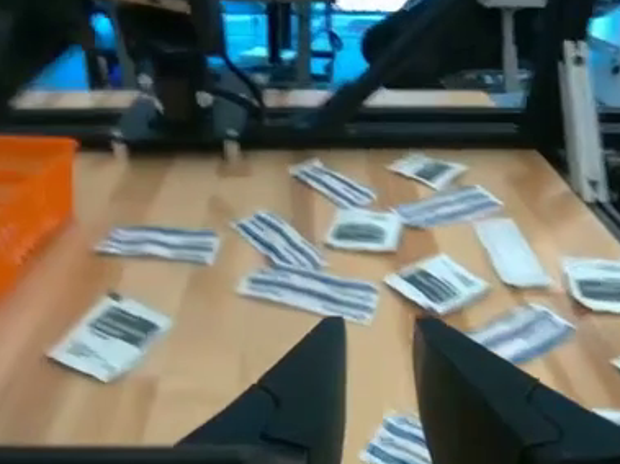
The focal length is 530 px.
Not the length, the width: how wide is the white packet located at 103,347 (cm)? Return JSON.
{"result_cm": 5.4}
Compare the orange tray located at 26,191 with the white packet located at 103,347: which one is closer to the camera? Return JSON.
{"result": "white packet"}
